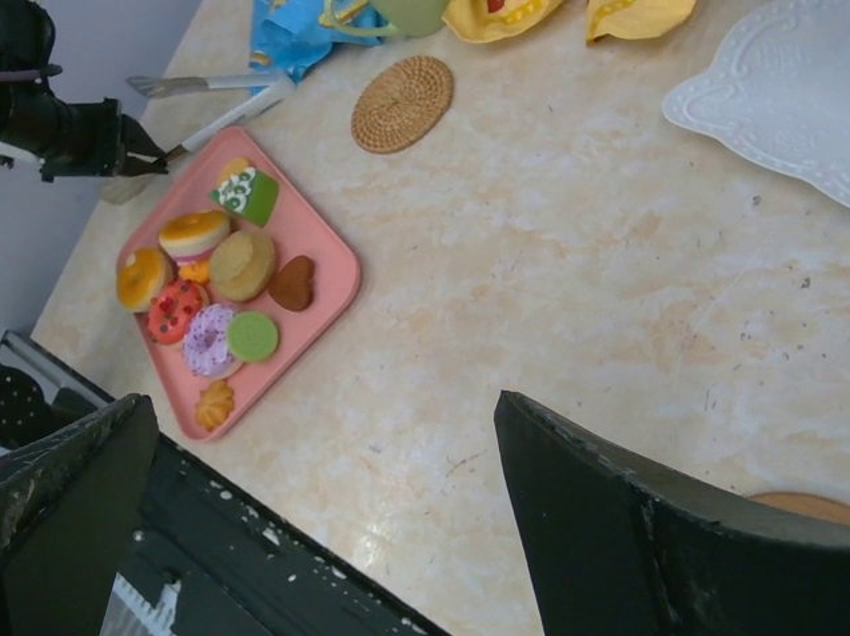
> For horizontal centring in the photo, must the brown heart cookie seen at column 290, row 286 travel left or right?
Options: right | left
right
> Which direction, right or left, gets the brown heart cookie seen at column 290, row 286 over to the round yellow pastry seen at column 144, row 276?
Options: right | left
left
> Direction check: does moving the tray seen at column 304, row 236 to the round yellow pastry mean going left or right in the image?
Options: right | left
left
